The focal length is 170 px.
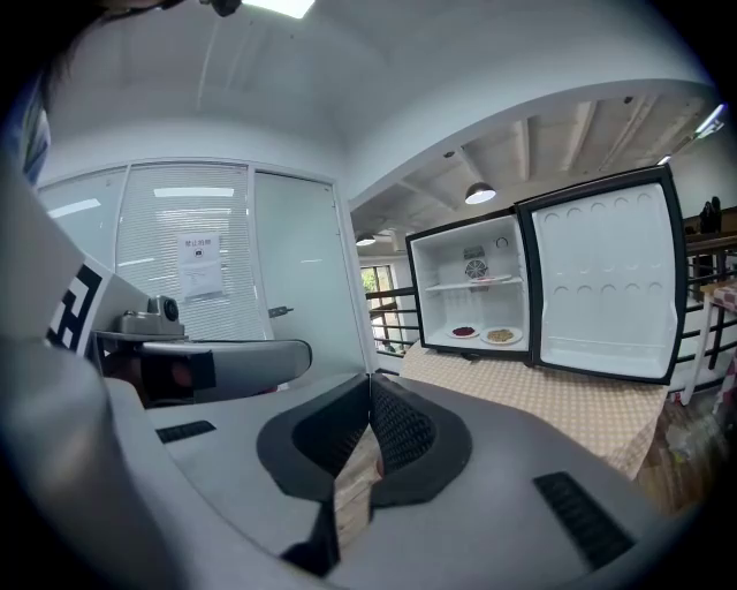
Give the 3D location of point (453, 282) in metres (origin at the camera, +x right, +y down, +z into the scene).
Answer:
(0.386, -0.023, 0.757)

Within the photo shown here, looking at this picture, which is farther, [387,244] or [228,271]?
[387,244]

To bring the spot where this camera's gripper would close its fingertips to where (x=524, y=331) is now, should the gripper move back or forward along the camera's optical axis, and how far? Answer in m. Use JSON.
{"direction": "forward", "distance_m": 0.341}

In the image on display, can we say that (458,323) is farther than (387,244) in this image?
No

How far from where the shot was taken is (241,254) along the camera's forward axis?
1.184 m

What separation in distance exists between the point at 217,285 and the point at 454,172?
4404mm

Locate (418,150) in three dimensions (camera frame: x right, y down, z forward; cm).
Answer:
(44.4, -123.9, 130.3)

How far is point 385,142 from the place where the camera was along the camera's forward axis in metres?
1.548

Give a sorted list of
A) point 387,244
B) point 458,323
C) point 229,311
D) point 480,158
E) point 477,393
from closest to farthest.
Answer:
point 477,393, point 458,323, point 229,311, point 480,158, point 387,244

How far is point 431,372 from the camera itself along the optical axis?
551mm

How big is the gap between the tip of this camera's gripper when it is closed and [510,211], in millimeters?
585

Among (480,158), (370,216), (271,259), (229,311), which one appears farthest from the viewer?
(370,216)

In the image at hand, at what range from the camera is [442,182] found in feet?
11.577

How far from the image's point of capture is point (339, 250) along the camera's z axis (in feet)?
6.149

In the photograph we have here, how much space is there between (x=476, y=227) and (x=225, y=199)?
1728 mm

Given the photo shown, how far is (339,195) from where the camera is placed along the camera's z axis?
189.4cm

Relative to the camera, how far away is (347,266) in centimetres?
191.3

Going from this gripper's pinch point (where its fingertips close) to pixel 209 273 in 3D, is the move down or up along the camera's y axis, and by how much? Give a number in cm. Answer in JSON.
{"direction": "up", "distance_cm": 15.7}

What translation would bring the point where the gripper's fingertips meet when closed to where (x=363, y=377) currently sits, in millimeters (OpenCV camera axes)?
(3, 1, -7)

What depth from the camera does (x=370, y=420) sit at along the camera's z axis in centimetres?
9.7

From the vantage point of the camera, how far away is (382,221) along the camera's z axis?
4.839m

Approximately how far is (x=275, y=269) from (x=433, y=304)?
1.288m

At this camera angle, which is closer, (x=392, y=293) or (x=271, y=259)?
(x=271, y=259)

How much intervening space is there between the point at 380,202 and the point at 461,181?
206.4 centimetres

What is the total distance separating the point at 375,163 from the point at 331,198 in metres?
0.643

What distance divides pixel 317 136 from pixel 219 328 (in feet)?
7.720

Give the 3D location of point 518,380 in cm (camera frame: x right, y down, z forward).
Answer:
(41.9, 26.1, 36.6)
